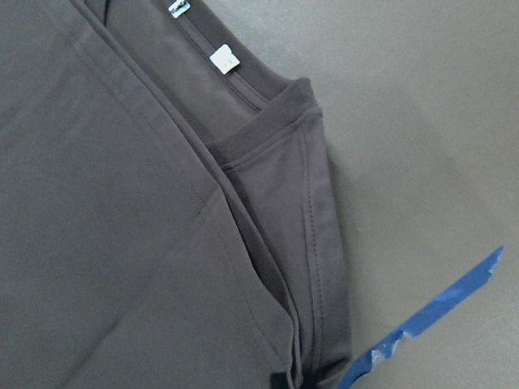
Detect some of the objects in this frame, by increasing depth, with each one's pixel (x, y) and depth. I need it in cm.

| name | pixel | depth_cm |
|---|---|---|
| blue tape strip | [476, 278] | 20.8 |
| gray t-shirt | [168, 218] | 24.1 |

